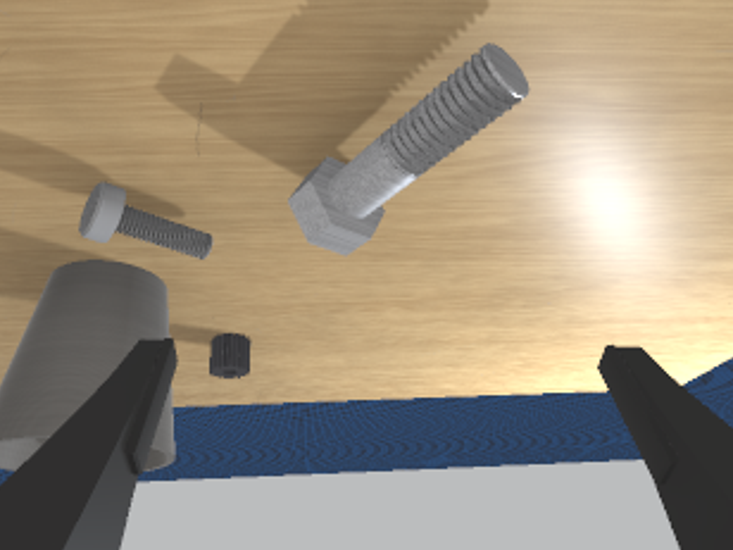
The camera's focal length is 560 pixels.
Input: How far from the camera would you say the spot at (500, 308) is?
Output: 34.8 centimetres
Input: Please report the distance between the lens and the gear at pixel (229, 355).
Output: 34.2 centimetres
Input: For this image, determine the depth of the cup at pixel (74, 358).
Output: 23.0 centimetres
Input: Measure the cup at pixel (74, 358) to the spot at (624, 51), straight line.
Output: 23.6 centimetres
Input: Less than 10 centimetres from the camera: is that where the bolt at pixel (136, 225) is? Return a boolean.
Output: false
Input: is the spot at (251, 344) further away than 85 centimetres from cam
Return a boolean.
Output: false
